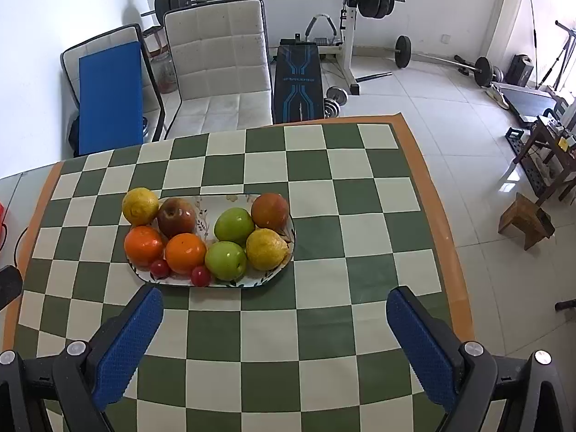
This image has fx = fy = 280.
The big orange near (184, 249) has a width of 5.9 centimeters.
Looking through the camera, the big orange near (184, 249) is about 37.9 centimeters away.
